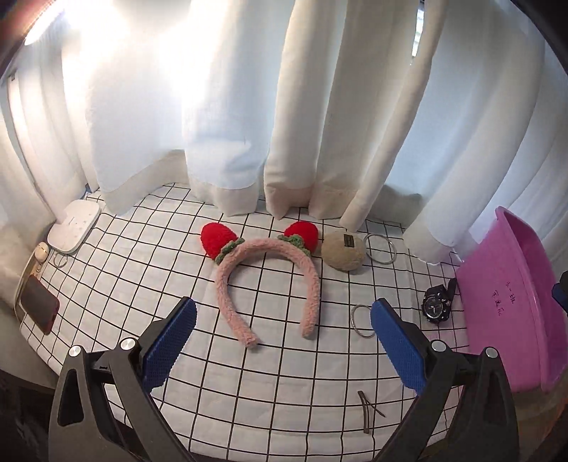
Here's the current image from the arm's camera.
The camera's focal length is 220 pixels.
Operator: i need the depth for the fuzzy strawberry headband at (x=265, y=246)
Round it.
Robot: 33 cm.
Operator: I'm trying to tell which is farther from the camera, the spot at (x=205, y=251) or the gridded worktop at (x=269, y=383).
Robot: The spot at (x=205, y=251).
Operator: What is the true 3D distance from the spot at (x=162, y=216) to the spot at (x=228, y=328)? Round it.
Robot: 25 cm.
Operator: How much farther from the camera is the spot at (x=453, y=273) than the spot at (x=228, y=328)? Round it.
Robot: 11 cm.
Operator: does the spot at (x=278, y=268) exceed 23 cm in distance from the camera
Yes or no?
Robot: Yes.
Operator: In this image, which is closer: the spot at (x=192, y=78) or the spot at (x=138, y=263)?
Robot: The spot at (x=192, y=78).
Operator: Tell me the distance from the camera to the spot at (x=162, y=216). Round it.
Robot: 38 cm.
Operator: I'm wondering how far the fuzzy strawberry headband at (x=265, y=246) is from the gridded worktop at (x=269, y=383). Round it.
Robot: 20 cm.
